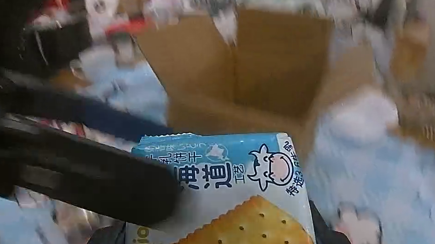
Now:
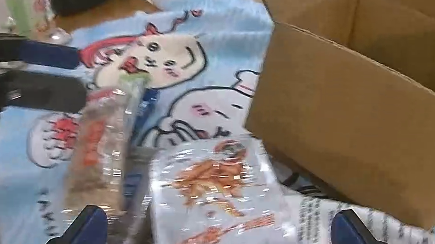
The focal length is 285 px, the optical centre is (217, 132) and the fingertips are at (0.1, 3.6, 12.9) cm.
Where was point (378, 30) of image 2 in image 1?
[254, 75]
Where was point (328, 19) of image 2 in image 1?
[211, 80]
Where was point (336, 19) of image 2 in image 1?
[219, 78]
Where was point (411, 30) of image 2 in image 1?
[275, 71]
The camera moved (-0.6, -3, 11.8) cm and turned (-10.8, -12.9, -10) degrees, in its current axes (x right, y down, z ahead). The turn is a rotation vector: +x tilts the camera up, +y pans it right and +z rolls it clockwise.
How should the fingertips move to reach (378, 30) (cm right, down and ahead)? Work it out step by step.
Match in image 1: (254, 75)
Lens distortion: too large to triangulate
Depth ≈ 23.8 cm
Right of the camera ≈ 16.1 cm
Down from the camera ≈ -10.3 cm
From the fingertips = (right, down, depth) - fingertips = (16.1, -10.3, 23.8) - (0.1, 3.6, 12.9) = (16.0, -13.9, 10.9) cm
Between the fingers? no
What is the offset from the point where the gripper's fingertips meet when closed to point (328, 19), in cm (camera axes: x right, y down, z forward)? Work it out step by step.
Match in image 1: (211, 80)
Lens distortion: too large to triangulate
Depth ≈ 21.3 cm
Right of the camera ≈ 9.4 cm
Down from the camera ≈ -9.6 cm
From the fingertips = (right, down, depth) - fingertips = (9.4, -9.6, 21.3) - (0.1, 3.6, 12.9) = (9.3, -13.2, 8.4) cm
Between the fingers? no
